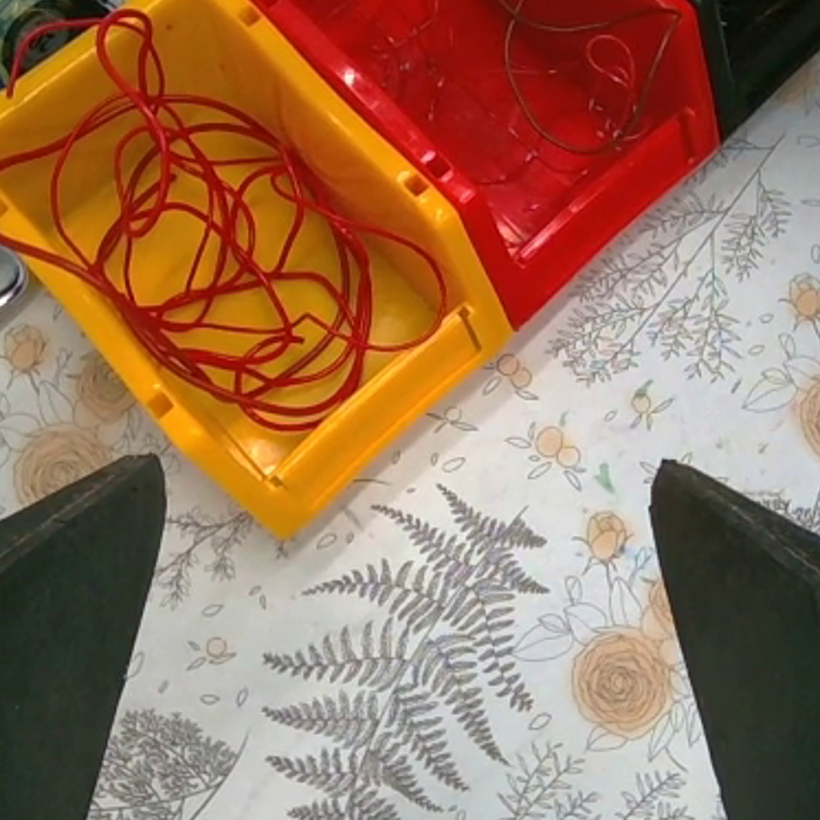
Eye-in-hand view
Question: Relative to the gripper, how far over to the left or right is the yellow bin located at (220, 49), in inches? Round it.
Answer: Should be 3 in to the left.

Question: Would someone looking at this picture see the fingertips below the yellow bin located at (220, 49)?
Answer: Yes.

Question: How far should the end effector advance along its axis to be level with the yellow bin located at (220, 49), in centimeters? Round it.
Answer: 23 cm ahead.

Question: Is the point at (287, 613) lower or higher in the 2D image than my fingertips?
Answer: The point at (287, 613) is lower in the 2D image.

